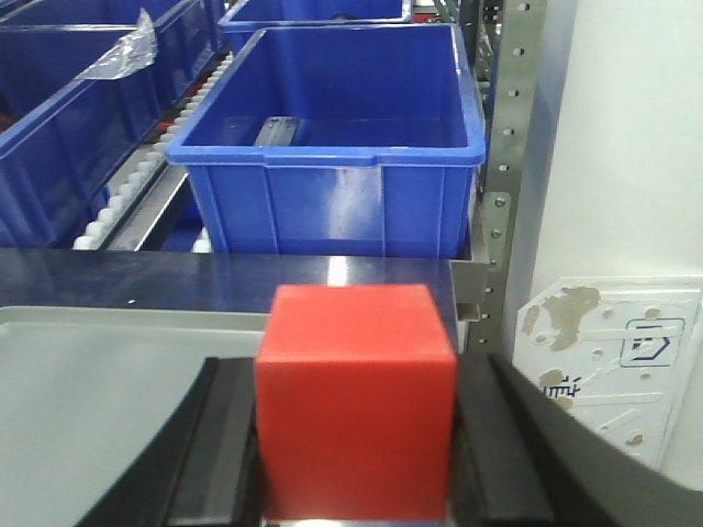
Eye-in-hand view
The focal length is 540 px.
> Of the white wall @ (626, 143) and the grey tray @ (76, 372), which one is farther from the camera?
The white wall
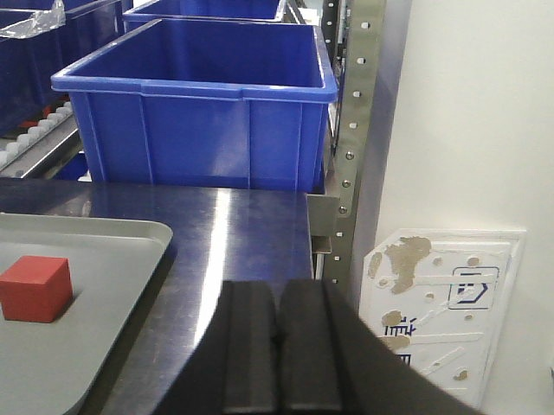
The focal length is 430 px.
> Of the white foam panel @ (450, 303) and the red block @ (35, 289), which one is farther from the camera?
The white foam panel
